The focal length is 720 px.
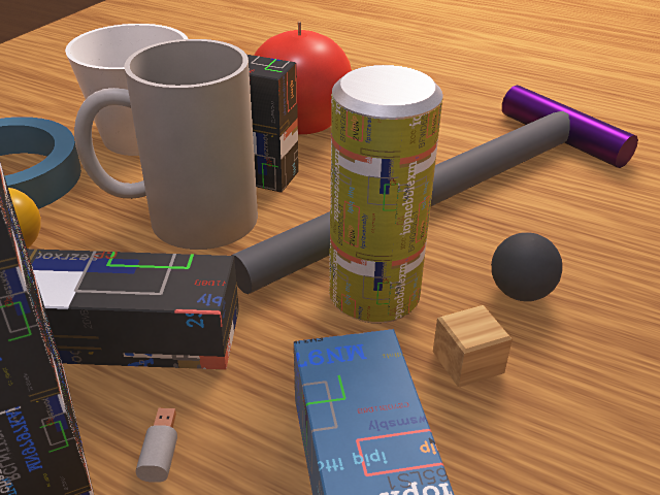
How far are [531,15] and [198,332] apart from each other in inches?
24.26

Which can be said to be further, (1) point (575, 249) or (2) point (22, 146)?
(2) point (22, 146)

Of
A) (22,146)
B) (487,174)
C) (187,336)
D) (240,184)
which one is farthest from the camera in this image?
(22,146)

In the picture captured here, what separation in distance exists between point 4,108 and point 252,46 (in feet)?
0.803

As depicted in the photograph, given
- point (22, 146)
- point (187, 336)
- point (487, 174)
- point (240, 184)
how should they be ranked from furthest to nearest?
point (22, 146) > point (487, 174) > point (240, 184) > point (187, 336)

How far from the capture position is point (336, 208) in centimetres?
36.9

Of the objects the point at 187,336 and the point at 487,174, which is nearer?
the point at 187,336

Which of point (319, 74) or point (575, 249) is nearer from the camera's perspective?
point (575, 249)

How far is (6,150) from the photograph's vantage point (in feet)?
1.795

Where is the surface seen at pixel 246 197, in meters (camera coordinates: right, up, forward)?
(-0.053, 0.032, 0.456)

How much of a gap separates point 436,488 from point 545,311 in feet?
0.571

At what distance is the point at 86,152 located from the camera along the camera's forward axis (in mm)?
437

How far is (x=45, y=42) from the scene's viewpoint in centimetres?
73.0

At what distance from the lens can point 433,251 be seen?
1.503 ft

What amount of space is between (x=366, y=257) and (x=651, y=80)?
1.446ft

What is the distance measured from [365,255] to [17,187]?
0.251 m

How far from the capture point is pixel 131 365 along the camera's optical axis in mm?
375

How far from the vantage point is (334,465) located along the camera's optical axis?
27.8cm

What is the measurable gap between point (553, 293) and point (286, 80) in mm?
216

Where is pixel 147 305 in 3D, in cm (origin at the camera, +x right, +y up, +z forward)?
(-9.0, -2.9, 35.3)

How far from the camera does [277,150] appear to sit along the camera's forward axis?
0.490 meters

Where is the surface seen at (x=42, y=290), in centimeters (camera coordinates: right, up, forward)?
(-14.5, -2.2, 36.2)

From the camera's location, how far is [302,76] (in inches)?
20.71
